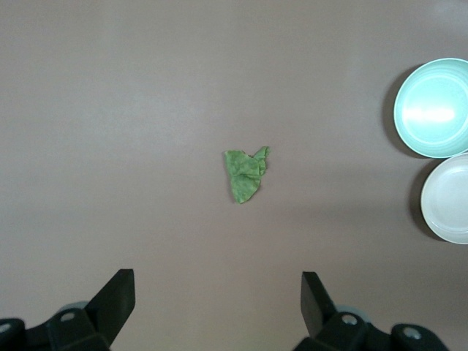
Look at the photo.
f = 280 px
Operator: Is the width of the wrinkled green lettuce at (246, 175) greater than 5 centimeters?
A. No
B. Yes
Robot: B
Operator: To get the wrinkled green lettuce at (246, 175) over to the empty mint-green plate at (435, 107), would it have to go right or left in the image?
A. left
B. right
Robot: B
Operator: Which side of the wrinkled green lettuce at (246, 175) is the beige plate at (450, 201) on in the image, left or right?
A. left
B. right
Robot: B
